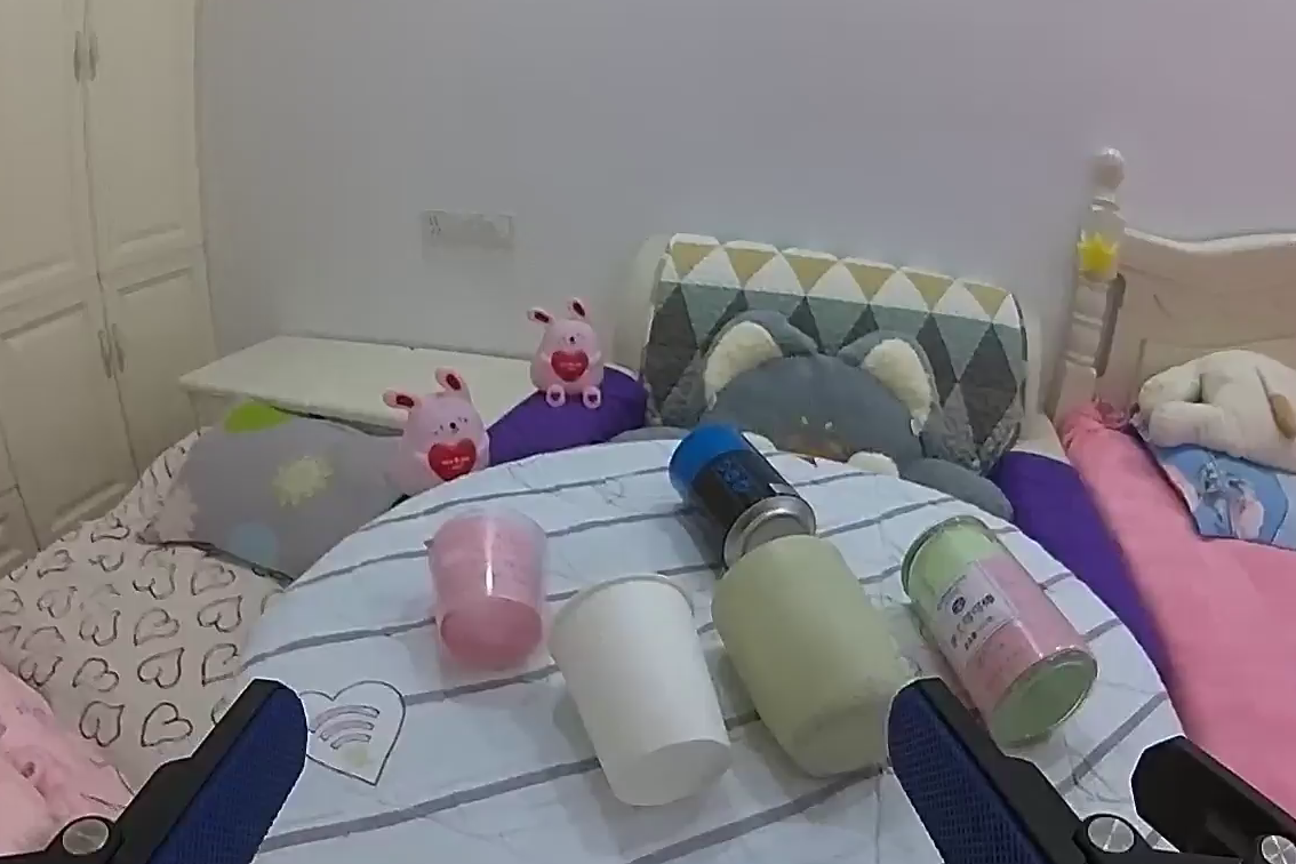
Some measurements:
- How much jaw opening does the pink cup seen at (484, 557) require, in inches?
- 2.2 inches
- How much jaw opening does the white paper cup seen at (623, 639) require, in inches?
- 2.3 inches
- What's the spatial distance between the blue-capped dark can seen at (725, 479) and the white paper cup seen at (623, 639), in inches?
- 7.0 inches
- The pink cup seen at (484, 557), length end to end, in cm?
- 8.4 centimeters
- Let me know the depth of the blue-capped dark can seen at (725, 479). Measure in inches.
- 17.5 inches
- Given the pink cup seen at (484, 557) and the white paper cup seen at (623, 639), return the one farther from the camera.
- the pink cup
